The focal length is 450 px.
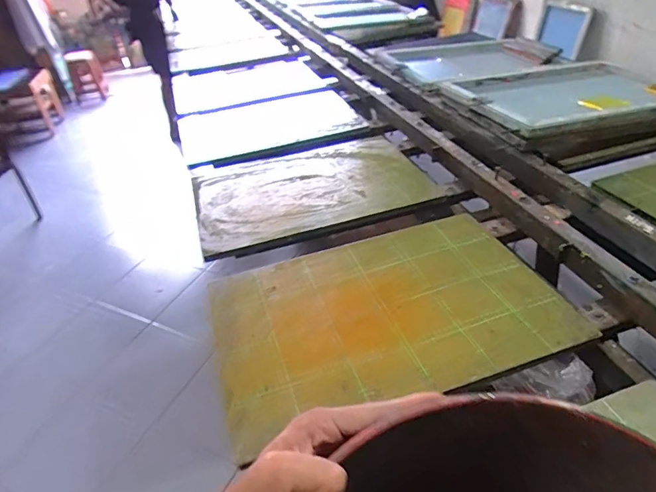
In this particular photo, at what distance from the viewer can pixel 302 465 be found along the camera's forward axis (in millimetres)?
242

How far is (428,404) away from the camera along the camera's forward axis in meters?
0.283

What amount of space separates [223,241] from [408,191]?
1.529 feet

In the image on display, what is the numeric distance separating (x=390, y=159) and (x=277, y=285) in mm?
573

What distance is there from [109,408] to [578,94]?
2312 millimetres

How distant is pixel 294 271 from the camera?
0.896m

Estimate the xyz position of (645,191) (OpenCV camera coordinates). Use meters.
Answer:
(0.729, -0.124, 1.022)

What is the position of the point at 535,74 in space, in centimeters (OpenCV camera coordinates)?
(74.7, -61.7, 160.4)

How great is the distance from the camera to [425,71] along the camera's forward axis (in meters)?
1.921

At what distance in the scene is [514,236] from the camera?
1.005m

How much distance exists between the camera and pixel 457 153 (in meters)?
1.187

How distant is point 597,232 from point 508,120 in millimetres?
386

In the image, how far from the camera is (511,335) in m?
0.736

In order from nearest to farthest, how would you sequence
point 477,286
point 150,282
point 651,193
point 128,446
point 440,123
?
point 477,286 → point 651,193 → point 440,123 → point 128,446 → point 150,282

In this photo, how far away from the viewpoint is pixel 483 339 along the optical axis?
0.731 m

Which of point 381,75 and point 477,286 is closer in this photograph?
point 477,286

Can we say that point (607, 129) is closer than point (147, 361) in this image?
Yes

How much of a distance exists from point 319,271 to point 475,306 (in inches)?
12.14

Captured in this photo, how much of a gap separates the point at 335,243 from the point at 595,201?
56.8 centimetres

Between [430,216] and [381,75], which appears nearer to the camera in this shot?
[430,216]

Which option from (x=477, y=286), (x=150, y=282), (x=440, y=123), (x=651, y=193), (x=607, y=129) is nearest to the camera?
(x=477, y=286)

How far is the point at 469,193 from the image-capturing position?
113.5 cm

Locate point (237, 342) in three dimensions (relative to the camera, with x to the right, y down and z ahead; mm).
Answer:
(-157, 168, 777)
